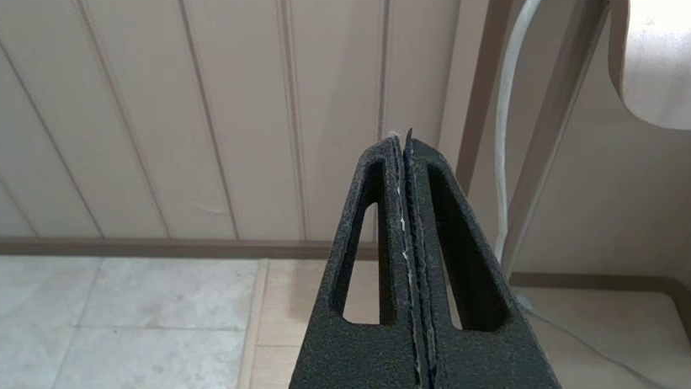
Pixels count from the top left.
the spot at <600, 343> distance from lens: 0.872 m
camera depth of the spot at <101, 98>: 0.735 m
nearer of the spot at <193, 322> and the spot at <130, 109>: The spot at <130, 109>
range to the spot at <2, 139>: 0.791 m
the spot at <159, 151> depth estimate: 0.806 m
the spot at <99, 379> distance from viewpoint: 0.832 m
point-to-point distance the spot at <600, 343>–the spot at <101, 98>: 0.831 m
Euclidean the spot at <2, 139>–the spot at <193, 322>: 0.391 m
